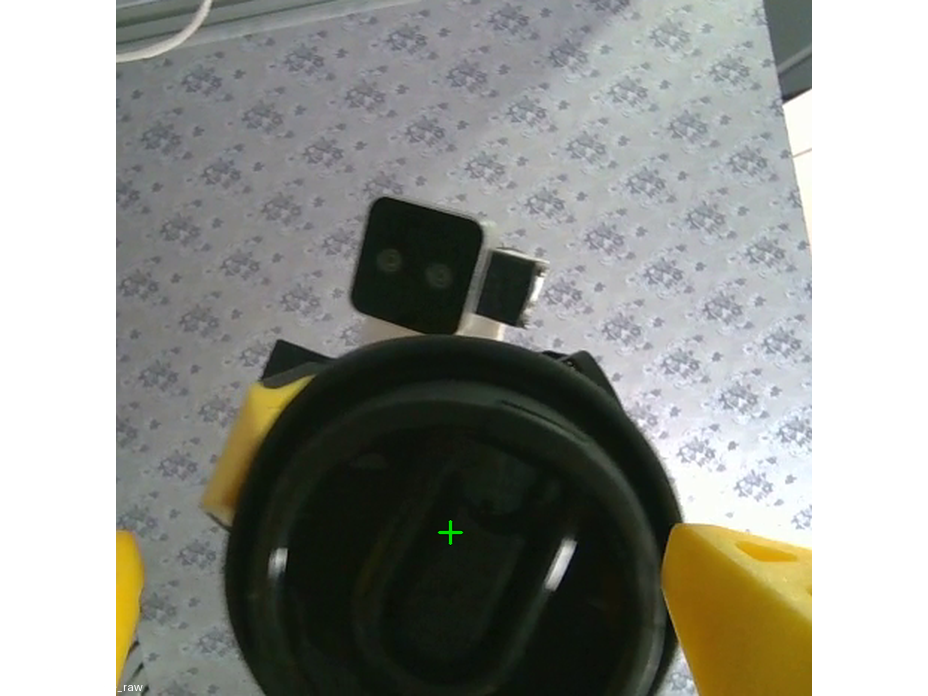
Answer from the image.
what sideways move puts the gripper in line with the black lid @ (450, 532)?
right: 9mm
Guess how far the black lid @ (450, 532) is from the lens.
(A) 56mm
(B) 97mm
(B)
